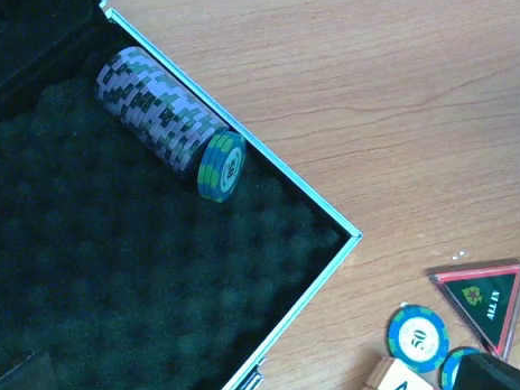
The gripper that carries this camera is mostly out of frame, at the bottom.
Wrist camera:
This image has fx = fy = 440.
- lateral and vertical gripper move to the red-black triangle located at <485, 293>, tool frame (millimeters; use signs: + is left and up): (-150, -88)
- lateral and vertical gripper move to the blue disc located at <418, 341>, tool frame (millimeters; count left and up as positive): (-102, -108)
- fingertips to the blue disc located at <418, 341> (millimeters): 206
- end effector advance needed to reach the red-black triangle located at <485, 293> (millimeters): 166
